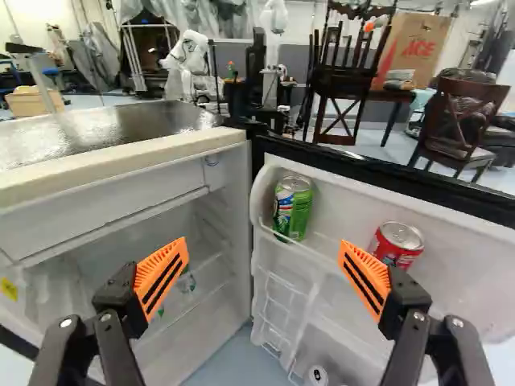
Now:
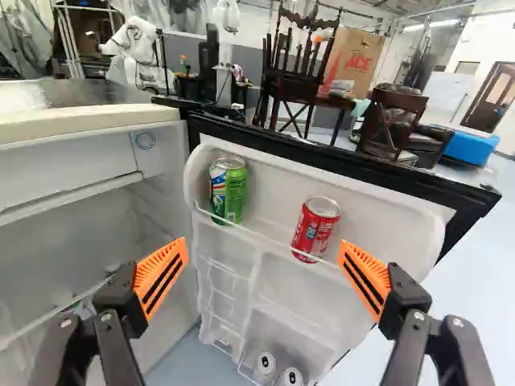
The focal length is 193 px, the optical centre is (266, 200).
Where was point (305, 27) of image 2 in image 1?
[357, 18]
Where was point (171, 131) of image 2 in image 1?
[237, 150]
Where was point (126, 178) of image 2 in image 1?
[196, 192]
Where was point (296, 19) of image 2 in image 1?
[347, 11]
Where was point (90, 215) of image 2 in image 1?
[161, 220]
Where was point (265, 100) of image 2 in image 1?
[310, 96]
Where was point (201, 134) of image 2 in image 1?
[266, 153]
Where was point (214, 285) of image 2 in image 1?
[270, 294]
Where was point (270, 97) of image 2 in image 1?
[316, 94]
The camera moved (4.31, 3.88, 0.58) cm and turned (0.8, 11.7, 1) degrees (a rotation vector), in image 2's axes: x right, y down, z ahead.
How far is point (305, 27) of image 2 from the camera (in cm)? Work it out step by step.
Same point in image 1: (357, 18)
Lens distortion: small
Corrected for the turn = (357, 18) rotated by (-0.8, -11.7, -1) degrees = (309, 34)
Disparity in y = 34 − 27 = 7 px, too small to triangulate
Estimated depth ≈ 164.6 cm
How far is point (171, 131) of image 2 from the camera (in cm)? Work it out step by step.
Same point in image 1: (237, 150)
Lens distortion: small
Corrected for the turn = (237, 150) rotated by (-0.8, -11.7, -1) degrees = (194, 151)
Disparity in x = 194 − 171 = 23 px
Pixels from centre = 194 − 266 = -72 px
Depth = (focal length × move right − pixels from centre × move ahead) / disparity = (193 × 4.31 − (-72) × 0.58) / 23 = (831.83 − (-41.76)) / 23 = 873.59 / 23 = 38.0 cm
